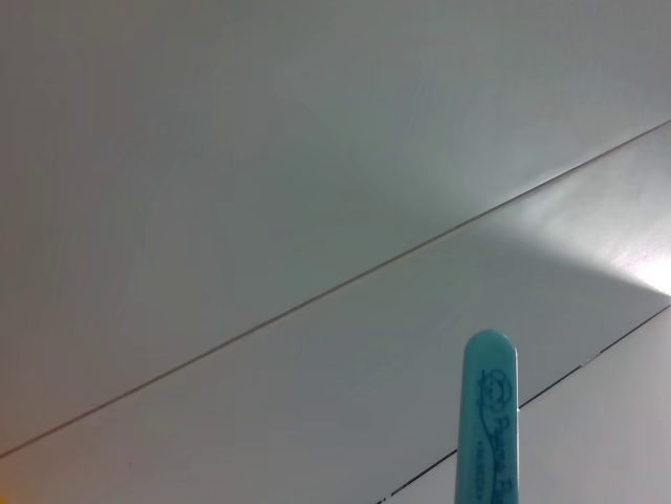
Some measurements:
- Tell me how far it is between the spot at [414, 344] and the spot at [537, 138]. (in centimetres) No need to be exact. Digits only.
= 24
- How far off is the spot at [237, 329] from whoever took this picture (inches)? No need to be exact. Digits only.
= 20
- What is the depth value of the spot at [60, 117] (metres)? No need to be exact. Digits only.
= 0.35
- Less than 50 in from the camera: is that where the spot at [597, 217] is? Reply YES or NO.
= YES
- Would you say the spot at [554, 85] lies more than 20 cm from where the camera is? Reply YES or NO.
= YES
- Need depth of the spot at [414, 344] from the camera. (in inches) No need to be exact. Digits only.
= 27
